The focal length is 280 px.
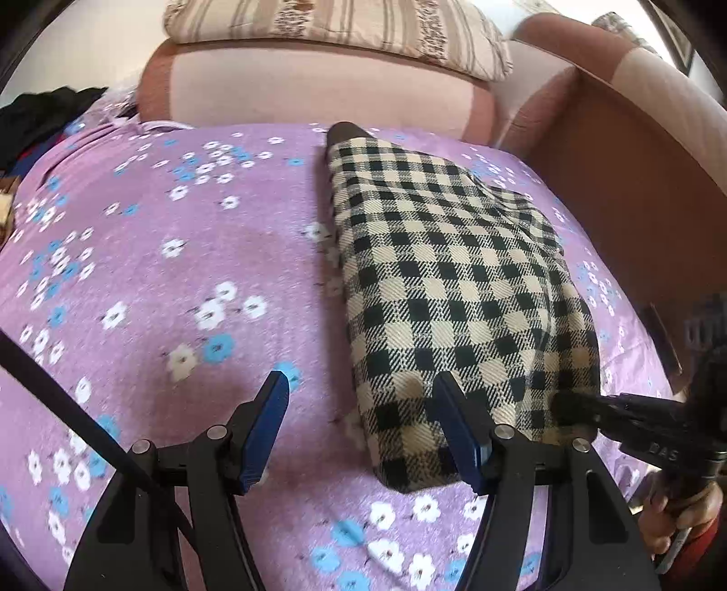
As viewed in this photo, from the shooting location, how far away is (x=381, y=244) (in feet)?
0.589

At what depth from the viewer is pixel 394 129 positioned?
0.484 metres

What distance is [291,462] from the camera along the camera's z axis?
14.8 cm

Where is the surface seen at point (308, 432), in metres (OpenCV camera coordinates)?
(-0.033, 0.082, 0.163)

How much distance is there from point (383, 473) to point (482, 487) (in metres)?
0.072

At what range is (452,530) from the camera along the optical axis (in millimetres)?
134

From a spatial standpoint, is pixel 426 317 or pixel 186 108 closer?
pixel 426 317

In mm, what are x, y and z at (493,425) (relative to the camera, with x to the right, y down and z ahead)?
(42, 39, 76)

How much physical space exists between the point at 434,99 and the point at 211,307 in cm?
58.3

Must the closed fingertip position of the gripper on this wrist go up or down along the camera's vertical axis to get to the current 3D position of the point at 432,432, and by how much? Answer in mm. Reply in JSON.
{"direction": "down", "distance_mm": 26}

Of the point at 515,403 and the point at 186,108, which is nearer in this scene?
the point at 515,403

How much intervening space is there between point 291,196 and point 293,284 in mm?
126

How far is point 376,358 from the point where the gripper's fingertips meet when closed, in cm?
1.5

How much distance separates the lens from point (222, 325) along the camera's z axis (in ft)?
0.635

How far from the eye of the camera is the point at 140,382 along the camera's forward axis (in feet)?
0.486

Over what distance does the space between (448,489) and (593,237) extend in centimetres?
64.4

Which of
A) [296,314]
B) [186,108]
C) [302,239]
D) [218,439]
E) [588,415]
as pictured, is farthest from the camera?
[186,108]

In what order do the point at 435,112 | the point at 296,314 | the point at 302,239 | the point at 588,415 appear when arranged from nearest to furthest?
1. the point at 588,415
2. the point at 296,314
3. the point at 302,239
4. the point at 435,112

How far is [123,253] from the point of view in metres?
0.199

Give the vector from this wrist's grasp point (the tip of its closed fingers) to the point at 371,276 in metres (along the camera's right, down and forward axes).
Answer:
(0.006, -0.051, 0.035)

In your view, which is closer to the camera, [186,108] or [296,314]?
[296,314]

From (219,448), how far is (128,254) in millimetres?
249

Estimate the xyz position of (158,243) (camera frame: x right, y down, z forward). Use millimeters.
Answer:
(-199, -59, 217)

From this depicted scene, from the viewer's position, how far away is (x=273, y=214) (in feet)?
0.888

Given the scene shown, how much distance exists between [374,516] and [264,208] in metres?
0.291

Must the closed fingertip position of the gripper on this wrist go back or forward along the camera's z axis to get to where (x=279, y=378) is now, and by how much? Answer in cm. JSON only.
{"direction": "back", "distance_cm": 2.2}

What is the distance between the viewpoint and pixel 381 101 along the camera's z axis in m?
0.452
